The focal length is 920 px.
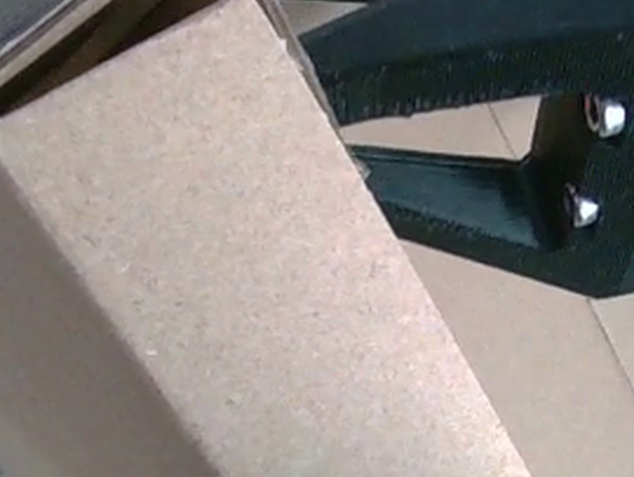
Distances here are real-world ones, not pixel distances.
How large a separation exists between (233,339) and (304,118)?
0.071 feet

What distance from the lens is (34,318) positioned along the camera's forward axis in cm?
9.7

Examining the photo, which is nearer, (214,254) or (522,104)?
(214,254)

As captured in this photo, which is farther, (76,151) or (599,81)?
(599,81)

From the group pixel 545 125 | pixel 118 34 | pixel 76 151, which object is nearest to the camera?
pixel 76 151

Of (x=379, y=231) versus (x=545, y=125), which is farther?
(x=545, y=125)

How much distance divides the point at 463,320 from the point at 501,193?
0.368 ft

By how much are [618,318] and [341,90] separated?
193mm

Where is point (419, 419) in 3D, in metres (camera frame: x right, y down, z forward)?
(0.010, 0.018, 0.090)

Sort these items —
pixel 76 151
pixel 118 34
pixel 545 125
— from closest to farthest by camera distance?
pixel 76 151 < pixel 118 34 < pixel 545 125

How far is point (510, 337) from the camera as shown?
260 mm

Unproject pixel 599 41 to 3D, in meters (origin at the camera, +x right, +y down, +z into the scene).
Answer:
(0.032, -0.022, 0.104)

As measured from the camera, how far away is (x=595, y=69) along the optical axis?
0.354 ft

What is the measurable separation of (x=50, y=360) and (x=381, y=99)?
5.1 cm

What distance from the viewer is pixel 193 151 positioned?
8.2 cm

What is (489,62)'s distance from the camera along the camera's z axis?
11.0 centimetres

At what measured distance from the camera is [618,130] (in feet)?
0.384

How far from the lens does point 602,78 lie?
109mm

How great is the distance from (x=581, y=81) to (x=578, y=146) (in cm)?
1.8

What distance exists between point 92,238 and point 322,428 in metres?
0.027

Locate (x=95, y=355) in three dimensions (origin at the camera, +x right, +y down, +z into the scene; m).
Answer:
(-0.021, 0.011, 0.087)

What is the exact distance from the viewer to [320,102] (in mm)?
97

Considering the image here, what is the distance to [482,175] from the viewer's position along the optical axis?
5.72 inches
